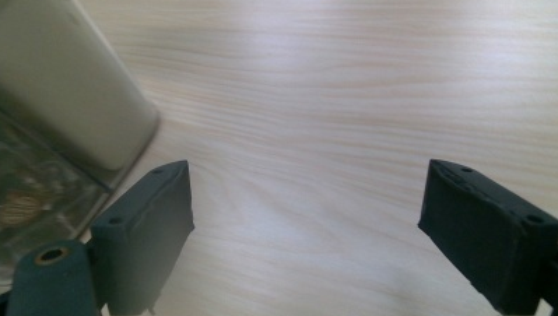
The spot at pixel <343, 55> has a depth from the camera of 23 cm.
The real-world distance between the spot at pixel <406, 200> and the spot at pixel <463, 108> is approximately 7 cm.
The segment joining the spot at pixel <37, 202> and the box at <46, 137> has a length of 3 cm.
